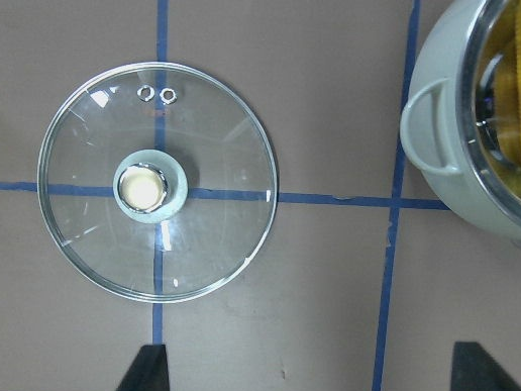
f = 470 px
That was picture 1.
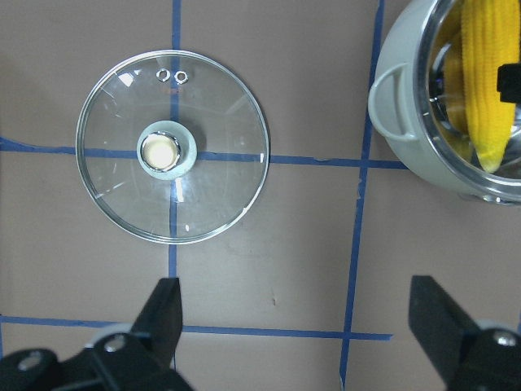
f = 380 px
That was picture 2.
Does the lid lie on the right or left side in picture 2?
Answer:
Left.
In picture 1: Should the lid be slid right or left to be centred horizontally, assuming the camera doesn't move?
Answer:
Right.
